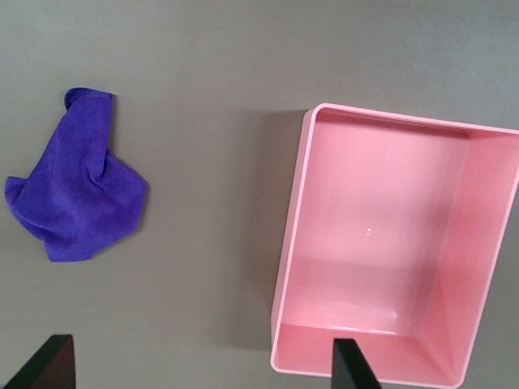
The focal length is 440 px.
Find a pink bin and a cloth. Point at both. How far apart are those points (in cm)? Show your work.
Pink bin: at (400, 202), depth ≈ 58.2 cm
Cloth: at (81, 201), depth ≈ 55.3 cm
Gap across the image ≈ 41.4 cm
Depth gap = 58.2 − 55.3 = 2.9 cm
Total distance = √(gap across the image² + depth gap²) = √(41.4² + 2.9²) = 41.5 cm
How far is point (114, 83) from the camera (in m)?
0.549
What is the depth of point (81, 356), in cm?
62.5
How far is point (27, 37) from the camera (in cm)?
53.5
